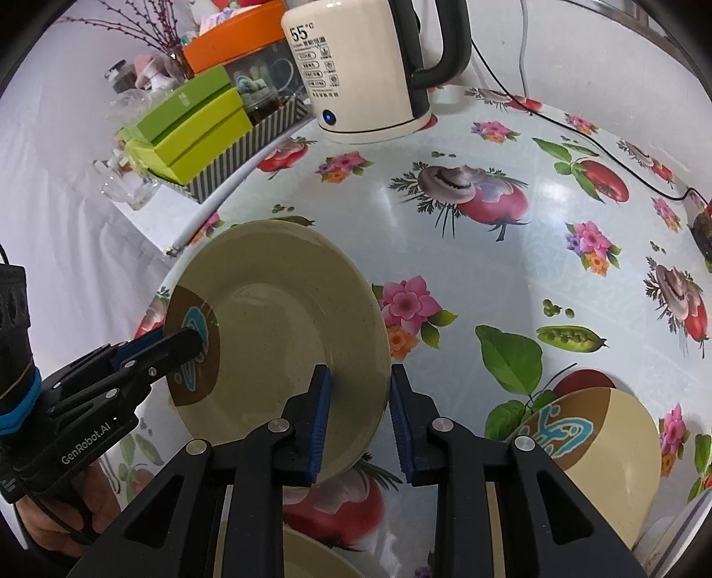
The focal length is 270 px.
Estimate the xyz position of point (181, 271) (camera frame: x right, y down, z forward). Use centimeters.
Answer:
(-18.5, -3.3, 24.7)

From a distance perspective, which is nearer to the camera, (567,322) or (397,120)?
(567,322)

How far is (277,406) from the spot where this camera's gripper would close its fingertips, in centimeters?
4.7

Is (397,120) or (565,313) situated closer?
(565,313)

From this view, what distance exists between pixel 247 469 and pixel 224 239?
12.3 centimetres

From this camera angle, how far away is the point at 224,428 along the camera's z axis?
135 mm

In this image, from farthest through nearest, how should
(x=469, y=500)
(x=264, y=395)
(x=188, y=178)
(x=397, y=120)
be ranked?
(x=188, y=178), (x=397, y=120), (x=264, y=395), (x=469, y=500)

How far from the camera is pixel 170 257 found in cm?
29.6

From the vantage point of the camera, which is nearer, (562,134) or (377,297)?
(377,297)

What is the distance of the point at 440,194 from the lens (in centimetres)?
21.0

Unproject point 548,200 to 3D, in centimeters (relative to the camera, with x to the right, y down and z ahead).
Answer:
(16.8, -8.9, 18.3)

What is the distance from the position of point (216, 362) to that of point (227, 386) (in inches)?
0.64

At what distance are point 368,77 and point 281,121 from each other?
0.619 ft

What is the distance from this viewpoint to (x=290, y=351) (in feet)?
0.445

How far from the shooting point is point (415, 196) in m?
0.215

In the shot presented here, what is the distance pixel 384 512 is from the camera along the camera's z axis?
0.398ft

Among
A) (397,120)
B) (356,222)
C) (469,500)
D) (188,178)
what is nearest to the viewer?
(469,500)

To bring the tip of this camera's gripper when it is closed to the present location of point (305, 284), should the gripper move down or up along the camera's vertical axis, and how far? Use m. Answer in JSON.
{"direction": "up", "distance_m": 0.045}

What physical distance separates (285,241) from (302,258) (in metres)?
0.013

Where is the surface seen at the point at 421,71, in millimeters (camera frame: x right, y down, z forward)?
(65, -229, 194)

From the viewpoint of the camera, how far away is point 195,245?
25.7 centimetres

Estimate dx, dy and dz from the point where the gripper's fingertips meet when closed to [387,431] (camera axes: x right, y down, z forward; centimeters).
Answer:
(1.7, 3.7, 1.4)

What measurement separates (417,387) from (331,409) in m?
0.056

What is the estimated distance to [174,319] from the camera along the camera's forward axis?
0.151m

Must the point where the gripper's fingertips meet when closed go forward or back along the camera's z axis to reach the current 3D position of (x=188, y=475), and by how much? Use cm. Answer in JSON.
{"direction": "back", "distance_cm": 7.7}

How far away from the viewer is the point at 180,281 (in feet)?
0.494

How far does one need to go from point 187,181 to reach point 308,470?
1.303 ft
